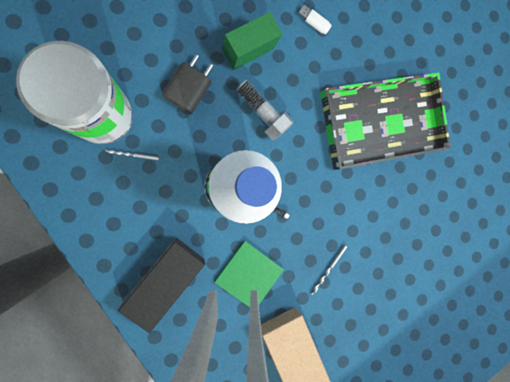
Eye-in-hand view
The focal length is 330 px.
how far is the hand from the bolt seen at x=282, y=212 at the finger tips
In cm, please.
28.9 centimeters.
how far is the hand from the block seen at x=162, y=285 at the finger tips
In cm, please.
26.2 centimeters.
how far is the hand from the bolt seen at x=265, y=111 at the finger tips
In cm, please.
29.6 centimeters.
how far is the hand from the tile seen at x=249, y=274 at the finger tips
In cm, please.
28.7 centimeters.
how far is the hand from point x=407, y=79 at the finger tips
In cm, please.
41.1 centimeters.
